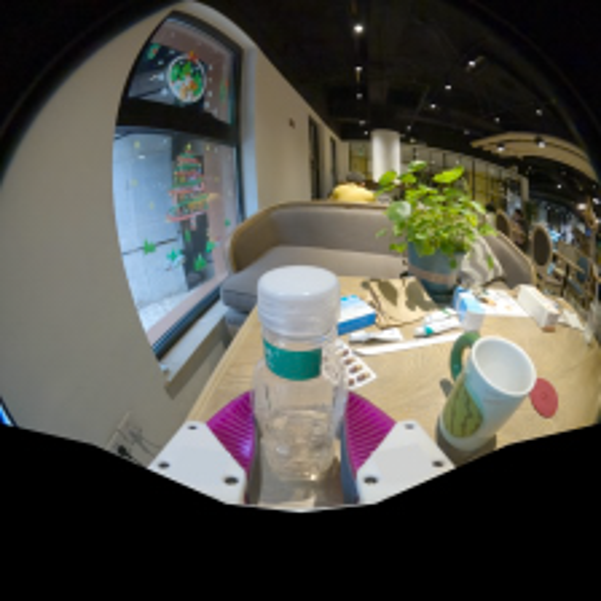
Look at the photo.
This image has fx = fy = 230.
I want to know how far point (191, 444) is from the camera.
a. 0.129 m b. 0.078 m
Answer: b. 0.078 m
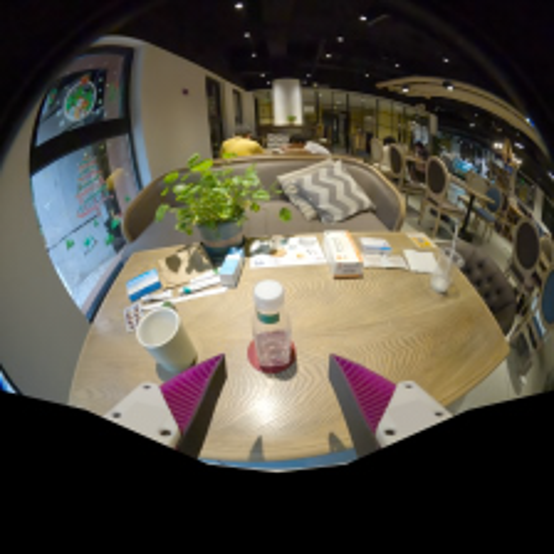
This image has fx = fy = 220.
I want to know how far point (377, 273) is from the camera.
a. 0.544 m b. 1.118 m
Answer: a. 0.544 m
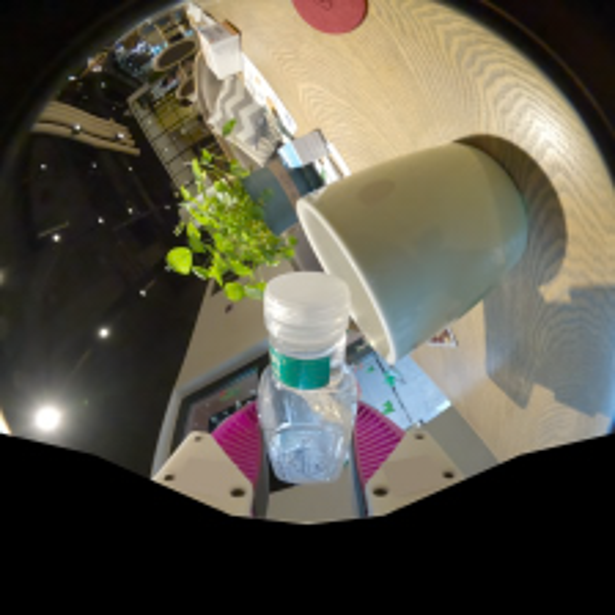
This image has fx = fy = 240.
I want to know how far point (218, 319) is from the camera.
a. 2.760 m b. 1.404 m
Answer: a. 2.760 m
